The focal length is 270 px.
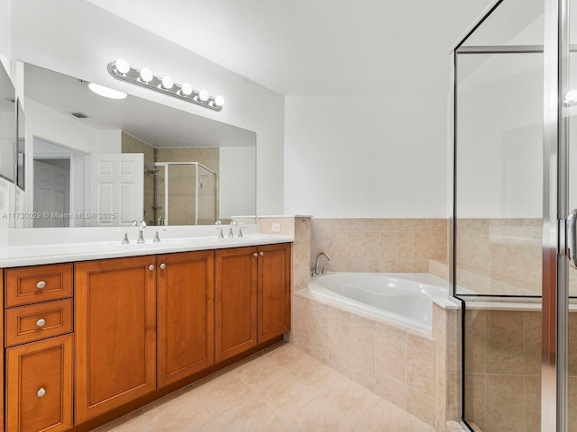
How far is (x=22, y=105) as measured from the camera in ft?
4.79

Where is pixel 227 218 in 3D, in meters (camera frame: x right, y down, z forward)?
(-0.56, 0.02, 2.48)

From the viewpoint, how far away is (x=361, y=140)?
2959mm

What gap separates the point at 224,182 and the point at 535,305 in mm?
2207

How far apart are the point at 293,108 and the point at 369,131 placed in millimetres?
878

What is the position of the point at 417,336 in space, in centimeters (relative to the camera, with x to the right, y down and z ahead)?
(71, 66, 147)

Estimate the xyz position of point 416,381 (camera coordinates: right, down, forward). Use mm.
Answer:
(695, 895, 1460)

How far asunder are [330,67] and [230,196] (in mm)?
1488

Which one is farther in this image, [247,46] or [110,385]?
[247,46]

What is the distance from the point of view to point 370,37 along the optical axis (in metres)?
2.03

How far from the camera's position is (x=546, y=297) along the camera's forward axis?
0.89m

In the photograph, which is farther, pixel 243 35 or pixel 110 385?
pixel 243 35

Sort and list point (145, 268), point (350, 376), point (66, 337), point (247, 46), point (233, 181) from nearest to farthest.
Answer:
1. point (66, 337)
2. point (145, 268)
3. point (350, 376)
4. point (247, 46)
5. point (233, 181)

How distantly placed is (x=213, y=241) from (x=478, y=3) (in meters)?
2.31

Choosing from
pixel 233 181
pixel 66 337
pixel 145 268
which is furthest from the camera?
pixel 233 181

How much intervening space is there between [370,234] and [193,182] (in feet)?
6.06

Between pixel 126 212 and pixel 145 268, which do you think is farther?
pixel 126 212

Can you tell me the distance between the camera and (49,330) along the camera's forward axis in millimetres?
1139

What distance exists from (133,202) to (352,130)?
2258mm

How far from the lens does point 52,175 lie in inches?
60.7

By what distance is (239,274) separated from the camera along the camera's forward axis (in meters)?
1.92

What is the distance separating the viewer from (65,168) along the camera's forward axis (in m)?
1.59

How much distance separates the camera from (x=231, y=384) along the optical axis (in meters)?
1.74
